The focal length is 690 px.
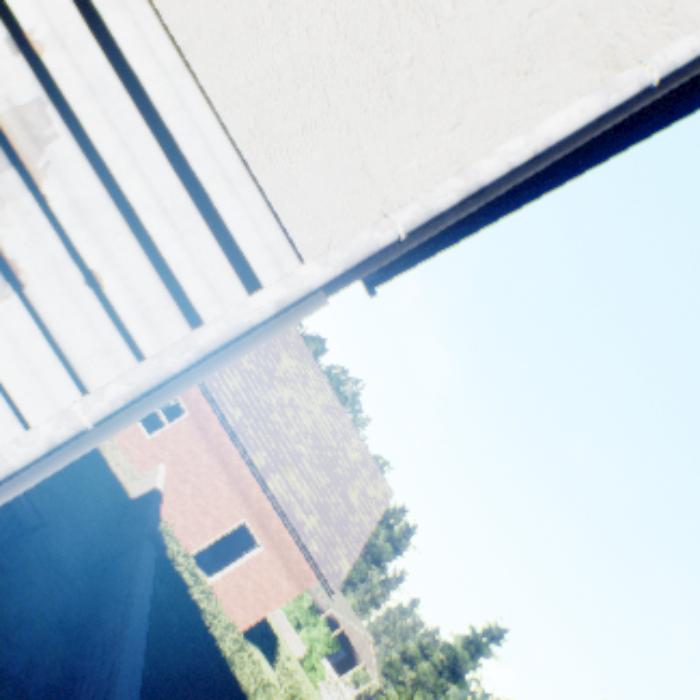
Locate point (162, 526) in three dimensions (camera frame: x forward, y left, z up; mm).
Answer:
(19799, 5674, -5329)

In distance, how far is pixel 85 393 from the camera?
94.8 inches

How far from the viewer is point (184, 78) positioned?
2530 mm

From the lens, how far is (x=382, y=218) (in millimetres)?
2602

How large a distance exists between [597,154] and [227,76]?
910 cm

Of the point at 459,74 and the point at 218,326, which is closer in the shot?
the point at 218,326

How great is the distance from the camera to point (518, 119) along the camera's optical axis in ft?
9.35

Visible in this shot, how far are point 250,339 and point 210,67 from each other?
989 millimetres

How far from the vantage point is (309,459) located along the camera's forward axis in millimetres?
24781

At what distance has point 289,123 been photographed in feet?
8.60

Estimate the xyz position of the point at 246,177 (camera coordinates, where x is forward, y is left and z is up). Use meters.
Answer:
(2.58, 0.40, 0.62)

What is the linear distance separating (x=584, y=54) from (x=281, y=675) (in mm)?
26777

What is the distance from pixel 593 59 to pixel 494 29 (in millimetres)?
426

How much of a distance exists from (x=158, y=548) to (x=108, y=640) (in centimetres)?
424

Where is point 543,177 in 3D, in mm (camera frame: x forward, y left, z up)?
(11257, -2914, 2599)

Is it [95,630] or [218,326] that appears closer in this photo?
[218,326]

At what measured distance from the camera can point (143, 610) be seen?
8.45 m

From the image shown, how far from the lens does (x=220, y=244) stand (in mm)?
2546

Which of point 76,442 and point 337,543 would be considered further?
point 337,543

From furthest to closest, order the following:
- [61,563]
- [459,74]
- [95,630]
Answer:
[61,563]
[95,630]
[459,74]

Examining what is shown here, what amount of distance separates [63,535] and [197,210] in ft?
30.2

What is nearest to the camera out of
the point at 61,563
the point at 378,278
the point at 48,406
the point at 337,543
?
the point at 48,406

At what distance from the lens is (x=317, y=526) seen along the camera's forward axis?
2347 cm
